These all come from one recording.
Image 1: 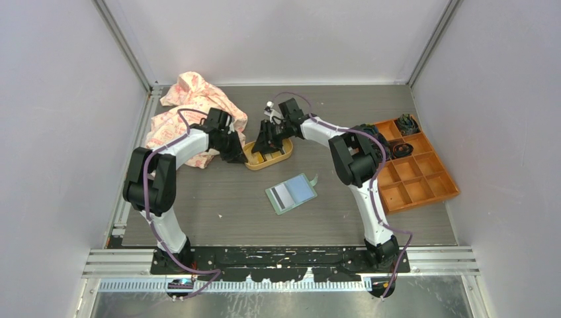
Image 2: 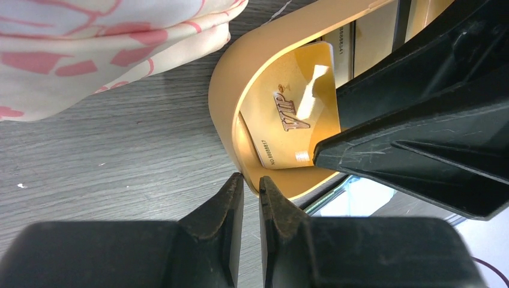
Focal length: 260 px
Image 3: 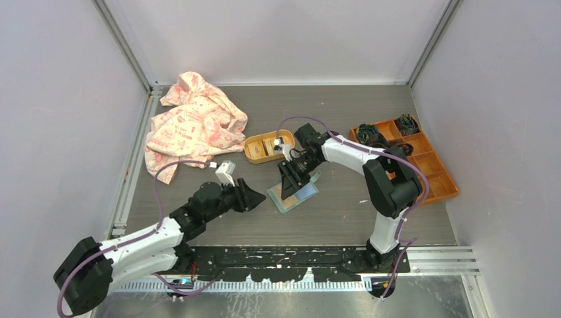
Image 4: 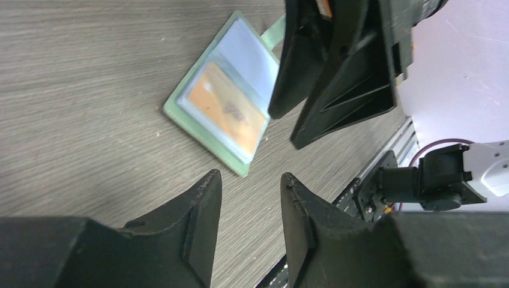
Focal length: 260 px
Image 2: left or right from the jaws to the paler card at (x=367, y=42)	right
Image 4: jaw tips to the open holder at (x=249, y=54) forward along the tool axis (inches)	7.0
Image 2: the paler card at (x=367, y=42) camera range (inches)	6.8
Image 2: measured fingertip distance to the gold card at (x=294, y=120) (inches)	1.7
